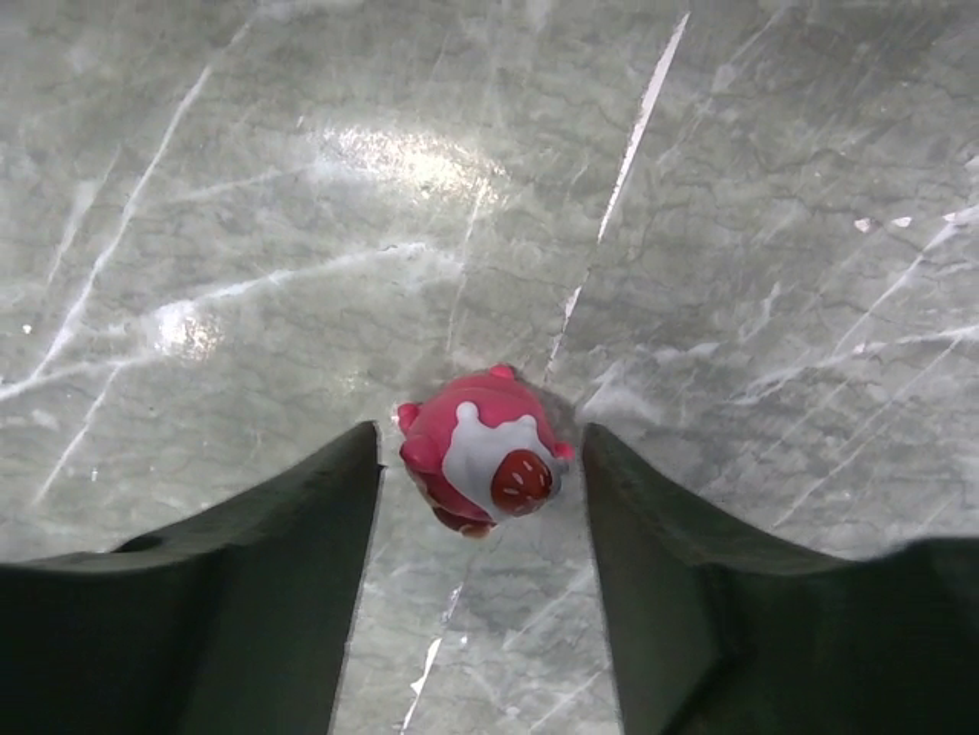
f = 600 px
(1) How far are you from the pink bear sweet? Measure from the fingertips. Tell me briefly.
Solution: It measures 11 mm.
